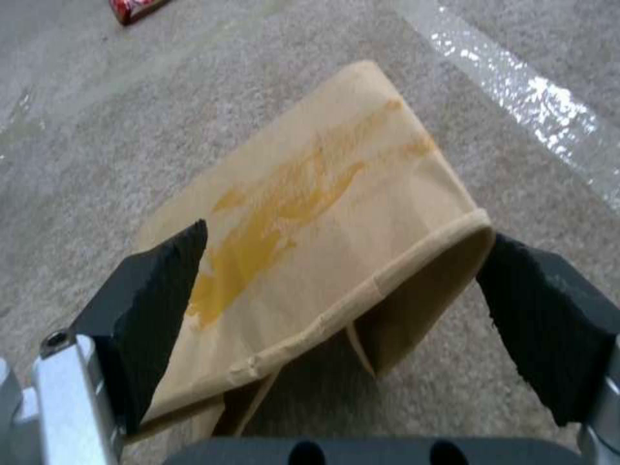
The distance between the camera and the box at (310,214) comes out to 10 cm.
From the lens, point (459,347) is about 15 cm away.
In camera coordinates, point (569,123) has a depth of 20 cm.
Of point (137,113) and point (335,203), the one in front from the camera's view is point (335,203).
